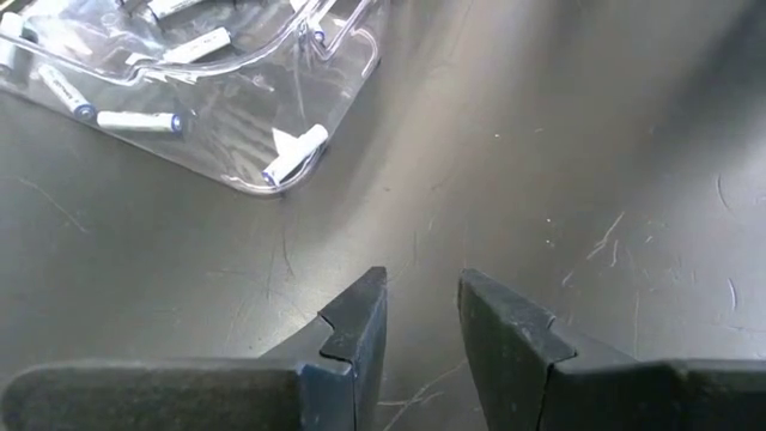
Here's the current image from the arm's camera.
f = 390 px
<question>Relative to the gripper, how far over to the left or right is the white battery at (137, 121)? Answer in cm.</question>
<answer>15.6 cm to the left</answer>
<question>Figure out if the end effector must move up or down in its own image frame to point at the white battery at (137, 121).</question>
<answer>Up</answer>
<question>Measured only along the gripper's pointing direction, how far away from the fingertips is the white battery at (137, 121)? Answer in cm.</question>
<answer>13.2 cm</answer>
